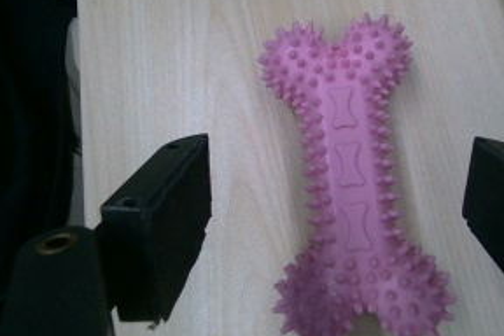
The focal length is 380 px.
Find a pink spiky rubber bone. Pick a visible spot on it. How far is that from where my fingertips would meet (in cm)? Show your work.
Where the fingertips would meet: at (330, 151), depth ≈ 11.2 cm
Pink spiky rubber bone: at (361, 272), depth ≈ 12.2 cm
Forward = object depth - fingertip depth = 12.2 - 11.2 = 1.0 cm
Right of the fingertips ≈ 1.1 cm
Down from the fingertips ≈ 3.9 cm
Total distance = sqrt(forward^2 + right^2 + down^2) = sqrt(1.0^2 + 1.1^2 + 3.9^2) = 4.2 cm
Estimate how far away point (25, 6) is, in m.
0.29
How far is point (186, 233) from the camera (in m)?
0.08
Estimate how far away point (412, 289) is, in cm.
11.8
